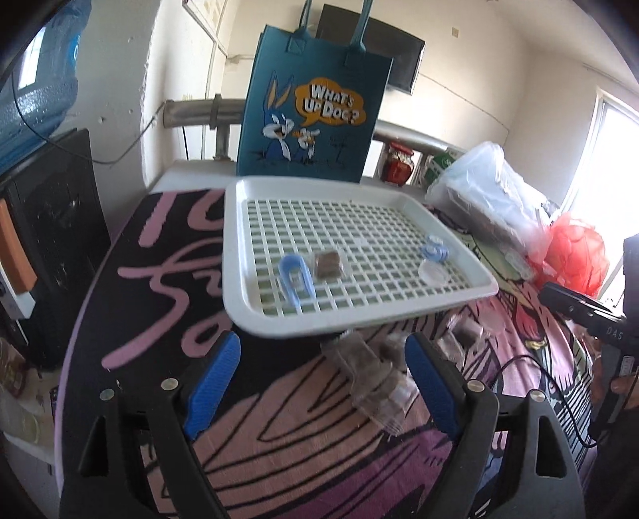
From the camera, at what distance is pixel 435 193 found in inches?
19.08

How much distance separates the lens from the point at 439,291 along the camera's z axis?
0.26 meters

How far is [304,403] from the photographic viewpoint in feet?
0.49

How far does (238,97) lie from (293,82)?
113.9 cm

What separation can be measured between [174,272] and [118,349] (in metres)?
0.10

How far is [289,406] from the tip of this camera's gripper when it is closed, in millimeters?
65

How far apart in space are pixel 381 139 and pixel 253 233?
0.46 metres

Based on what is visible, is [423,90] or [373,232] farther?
[423,90]

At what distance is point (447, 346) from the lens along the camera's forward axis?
19.1 cm

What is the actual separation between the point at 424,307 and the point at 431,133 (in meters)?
1.95

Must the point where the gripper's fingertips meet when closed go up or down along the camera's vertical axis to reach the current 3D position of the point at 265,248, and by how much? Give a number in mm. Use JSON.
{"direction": "up", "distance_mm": 55}

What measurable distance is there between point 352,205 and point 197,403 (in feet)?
1.18

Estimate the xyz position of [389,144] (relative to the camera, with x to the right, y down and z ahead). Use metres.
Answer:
(0.175, -0.314, 0.551)

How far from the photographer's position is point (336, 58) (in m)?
0.33

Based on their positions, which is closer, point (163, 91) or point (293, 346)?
point (293, 346)

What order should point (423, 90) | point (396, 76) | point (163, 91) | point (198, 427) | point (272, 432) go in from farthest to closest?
point (423, 90), point (396, 76), point (163, 91), point (272, 432), point (198, 427)

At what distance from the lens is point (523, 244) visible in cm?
38.5

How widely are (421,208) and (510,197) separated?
0.739ft

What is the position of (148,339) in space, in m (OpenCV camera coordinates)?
(-0.135, 0.056, 0.151)

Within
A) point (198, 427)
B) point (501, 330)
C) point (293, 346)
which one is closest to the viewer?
point (198, 427)

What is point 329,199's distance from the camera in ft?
1.22

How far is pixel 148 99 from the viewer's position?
258 mm

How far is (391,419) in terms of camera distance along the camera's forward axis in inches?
5.65

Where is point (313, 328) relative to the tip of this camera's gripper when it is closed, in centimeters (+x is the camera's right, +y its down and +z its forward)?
(-0.5, 0.5, 2.8)

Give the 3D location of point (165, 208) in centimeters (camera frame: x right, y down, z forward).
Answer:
(-21.4, -8.1, 28.3)

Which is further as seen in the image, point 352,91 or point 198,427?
point 352,91

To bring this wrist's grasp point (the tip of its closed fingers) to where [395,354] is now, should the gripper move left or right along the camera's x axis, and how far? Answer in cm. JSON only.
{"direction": "right", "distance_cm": 5.8}
